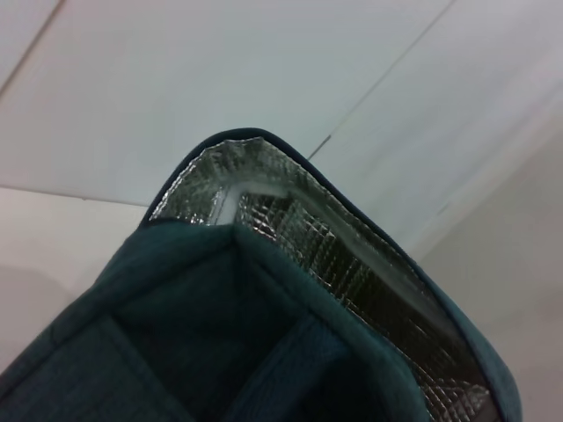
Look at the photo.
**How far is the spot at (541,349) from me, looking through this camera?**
1.574 metres

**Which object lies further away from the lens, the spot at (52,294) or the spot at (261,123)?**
The spot at (261,123)

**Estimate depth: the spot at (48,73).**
0.348 metres

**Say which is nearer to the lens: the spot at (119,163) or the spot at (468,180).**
The spot at (119,163)

